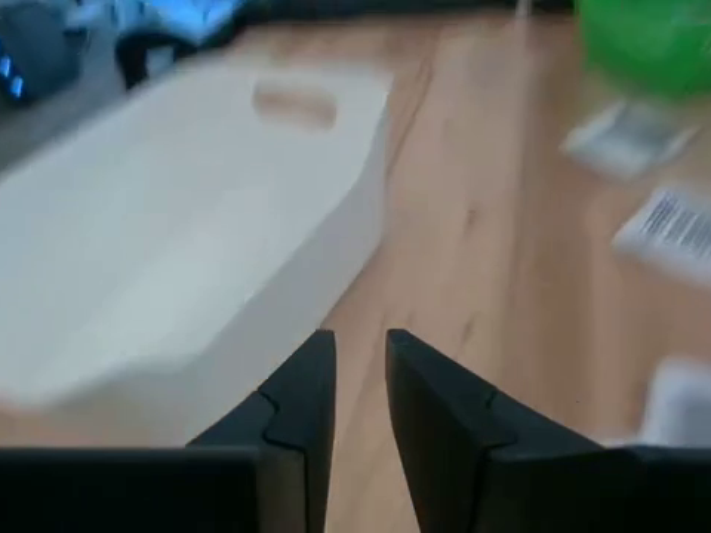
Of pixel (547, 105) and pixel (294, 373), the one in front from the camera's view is pixel (294, 373).
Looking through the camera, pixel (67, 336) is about 24.2 centimeters away.
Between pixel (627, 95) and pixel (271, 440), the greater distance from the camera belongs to pixel (627, 95).
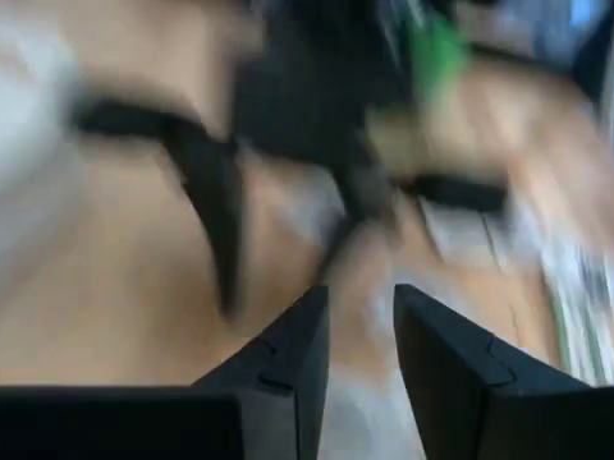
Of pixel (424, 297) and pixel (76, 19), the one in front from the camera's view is pixel (424, 297).
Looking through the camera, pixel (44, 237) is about 23.5 centimeters away.
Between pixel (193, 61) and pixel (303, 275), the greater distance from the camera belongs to pixel (193, 61).
